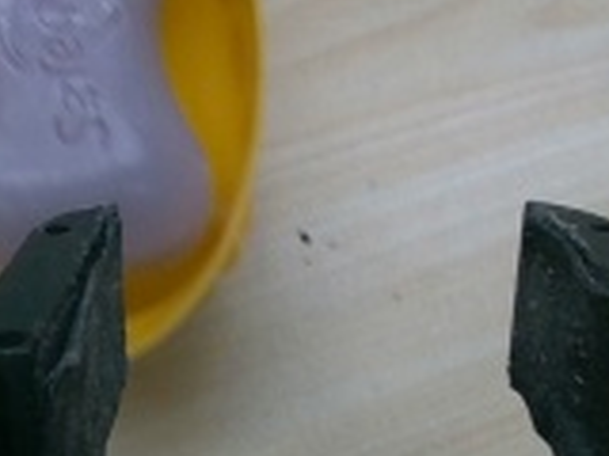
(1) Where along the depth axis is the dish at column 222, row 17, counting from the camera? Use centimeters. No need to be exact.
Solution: 17
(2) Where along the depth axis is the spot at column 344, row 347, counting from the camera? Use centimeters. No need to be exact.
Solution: 19
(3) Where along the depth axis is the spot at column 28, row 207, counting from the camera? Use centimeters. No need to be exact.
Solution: 14
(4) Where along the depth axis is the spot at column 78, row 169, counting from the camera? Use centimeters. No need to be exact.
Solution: 14
